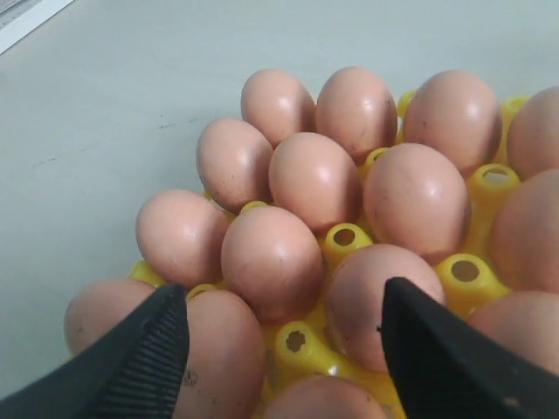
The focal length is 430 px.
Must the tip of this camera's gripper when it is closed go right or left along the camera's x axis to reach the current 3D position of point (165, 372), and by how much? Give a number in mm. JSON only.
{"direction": "left", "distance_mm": 28}

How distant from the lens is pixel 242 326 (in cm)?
15.3

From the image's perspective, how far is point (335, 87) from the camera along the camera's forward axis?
0.210 meters

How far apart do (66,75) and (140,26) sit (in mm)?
104

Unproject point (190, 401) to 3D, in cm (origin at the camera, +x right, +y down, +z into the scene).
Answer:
(-2.8, 6.7, 13.9)

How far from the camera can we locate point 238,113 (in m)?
0.351

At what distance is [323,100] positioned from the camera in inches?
8.48

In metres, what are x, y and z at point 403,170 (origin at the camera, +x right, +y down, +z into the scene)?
(0.047, -0.008, 0.163)

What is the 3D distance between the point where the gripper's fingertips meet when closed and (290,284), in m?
0.044

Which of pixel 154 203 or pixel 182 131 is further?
pixel 182 131

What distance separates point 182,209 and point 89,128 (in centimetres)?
26.4

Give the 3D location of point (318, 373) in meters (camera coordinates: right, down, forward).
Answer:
(0.014, 0.065, 0.155)

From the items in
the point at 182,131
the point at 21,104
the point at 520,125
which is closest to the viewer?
the point at 520,125

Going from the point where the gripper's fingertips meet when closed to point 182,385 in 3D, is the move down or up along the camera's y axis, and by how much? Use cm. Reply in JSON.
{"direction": "down", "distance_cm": 2.9}

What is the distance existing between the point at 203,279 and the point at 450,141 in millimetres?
123

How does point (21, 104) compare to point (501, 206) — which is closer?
point (501, 206)

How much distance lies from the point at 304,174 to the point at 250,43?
275mm

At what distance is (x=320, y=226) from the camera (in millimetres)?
186

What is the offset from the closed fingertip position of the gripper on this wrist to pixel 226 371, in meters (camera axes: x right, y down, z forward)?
(-0.018, 0.025, 0.023)

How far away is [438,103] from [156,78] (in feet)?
1.045

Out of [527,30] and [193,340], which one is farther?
[527,30]

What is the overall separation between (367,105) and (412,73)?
13.2 cm

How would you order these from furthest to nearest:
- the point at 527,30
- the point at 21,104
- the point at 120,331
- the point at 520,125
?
the point at 21,104, the point at 527,30, the point at 520,125, the point at 120,331

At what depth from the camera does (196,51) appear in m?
0.441

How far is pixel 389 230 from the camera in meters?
0.167

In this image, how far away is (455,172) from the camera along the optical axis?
0.553 feet

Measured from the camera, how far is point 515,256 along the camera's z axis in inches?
6.10
